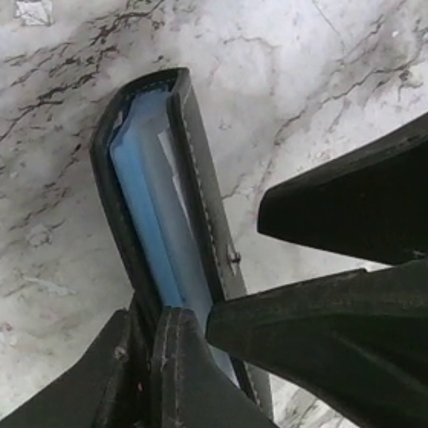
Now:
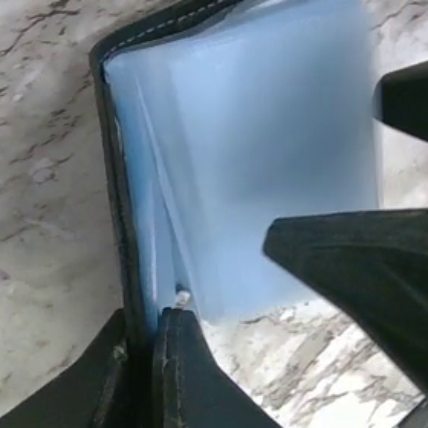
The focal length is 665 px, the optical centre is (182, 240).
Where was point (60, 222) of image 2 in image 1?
[56, 279]
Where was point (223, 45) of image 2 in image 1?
hidden
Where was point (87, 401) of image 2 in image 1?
on the gripper
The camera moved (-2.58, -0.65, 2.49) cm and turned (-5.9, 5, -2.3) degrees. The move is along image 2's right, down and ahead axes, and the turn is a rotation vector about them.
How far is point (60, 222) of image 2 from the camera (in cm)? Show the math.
Match in image 1: (56, 279)
Lens distortion: small
Corrected for the turn = (56, 279) rotated by (5.9, -5, 2.3) degrees = (-5, 204)
Shift in x = -5 - 60 = -65 px
Pixels from centre = -5 - 182 = -187 px
Depth = (focal length * move right - pixels from centre * move ahead) / shift = (665 * (-2.58) - (-187) * 2.49) / (-65) = (-1715.7 - (-465.63)) / (-65) = -1250.07 / (-65) = 19.2 cm
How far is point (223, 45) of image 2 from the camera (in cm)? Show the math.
Match in image 1: hidden, so can't triangulate
Estimated depth: about 17.0 cm
